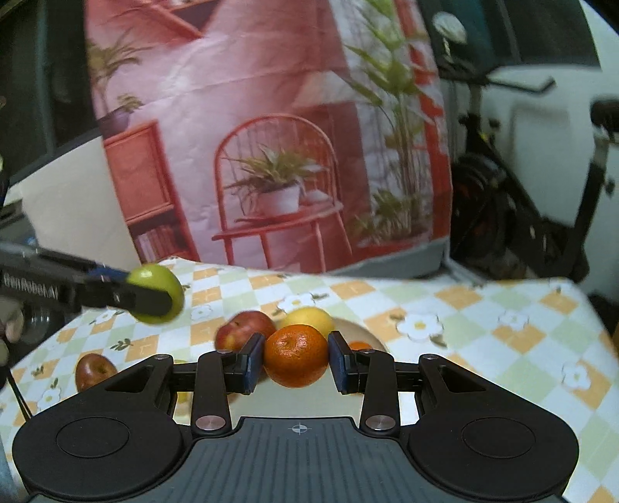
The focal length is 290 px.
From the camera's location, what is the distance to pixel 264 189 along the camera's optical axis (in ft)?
2.962

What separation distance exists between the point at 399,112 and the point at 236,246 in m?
0.760

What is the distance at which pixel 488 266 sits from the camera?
108.4cm

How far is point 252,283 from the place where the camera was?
49.9 centimetres

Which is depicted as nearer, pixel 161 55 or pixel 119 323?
pixel 119 323

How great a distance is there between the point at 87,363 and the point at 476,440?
14.28 inches

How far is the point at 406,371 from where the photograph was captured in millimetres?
85

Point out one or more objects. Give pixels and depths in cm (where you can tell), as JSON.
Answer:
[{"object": "plate", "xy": [361, 329], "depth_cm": 29.1}, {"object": "yellow fruit", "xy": [307, 319]}, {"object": "pink printed backdrop", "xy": [270, 135], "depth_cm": 83.8}, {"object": "desk", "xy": [483, 321], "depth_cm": 28.7}, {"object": "darker red apple", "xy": [94, 370], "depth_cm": 26.0}]

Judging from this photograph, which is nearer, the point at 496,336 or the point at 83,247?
the point at 496,336

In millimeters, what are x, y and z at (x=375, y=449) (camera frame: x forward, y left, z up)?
(49, -16, -36)

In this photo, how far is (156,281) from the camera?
7.41 inches

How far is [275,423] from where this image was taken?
5.9 centimetres

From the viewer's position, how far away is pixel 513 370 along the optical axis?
210 millimetres

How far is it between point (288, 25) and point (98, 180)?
97.4 cm

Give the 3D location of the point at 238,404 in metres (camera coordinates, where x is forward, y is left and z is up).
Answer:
(0.257, 0.056, -0.130)

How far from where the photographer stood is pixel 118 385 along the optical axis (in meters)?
0.068

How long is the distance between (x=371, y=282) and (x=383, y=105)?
0.772m

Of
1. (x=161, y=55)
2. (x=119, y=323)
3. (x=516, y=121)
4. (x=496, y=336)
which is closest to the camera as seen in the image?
(x=496, y=336)
